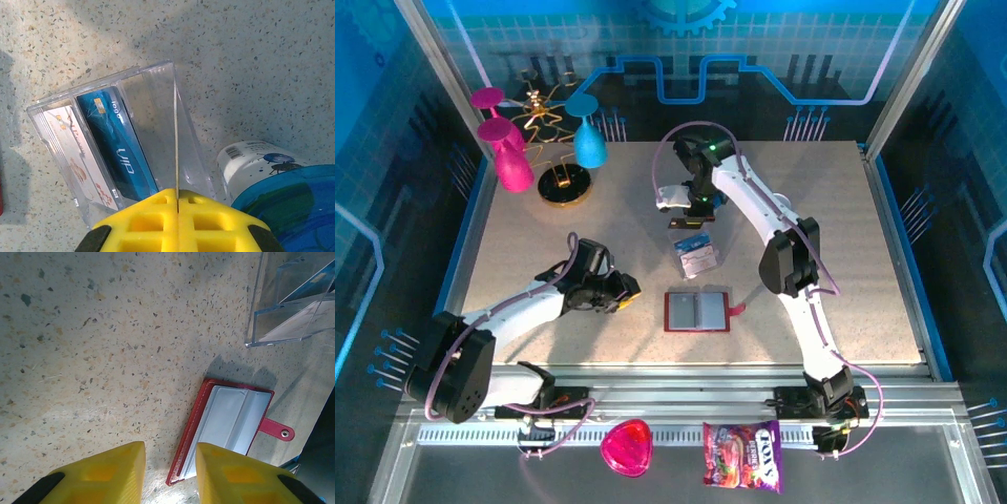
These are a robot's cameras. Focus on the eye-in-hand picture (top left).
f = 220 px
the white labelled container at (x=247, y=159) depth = 166 mm
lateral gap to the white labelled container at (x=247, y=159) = right: 53 mm
